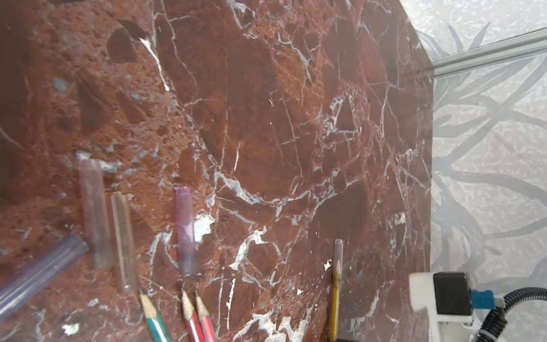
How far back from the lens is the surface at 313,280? It's 28.2 cm away.
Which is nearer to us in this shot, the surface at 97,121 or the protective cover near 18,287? The protective cover near 18,287, it seems.
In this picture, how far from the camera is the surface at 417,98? 57.0 cm, roughly.
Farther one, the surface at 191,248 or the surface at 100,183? The surface at 191,248 is farther.
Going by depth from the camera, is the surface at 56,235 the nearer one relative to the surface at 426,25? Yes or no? yes
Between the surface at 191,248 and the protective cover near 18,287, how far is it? My estimate is 7.6 cm.
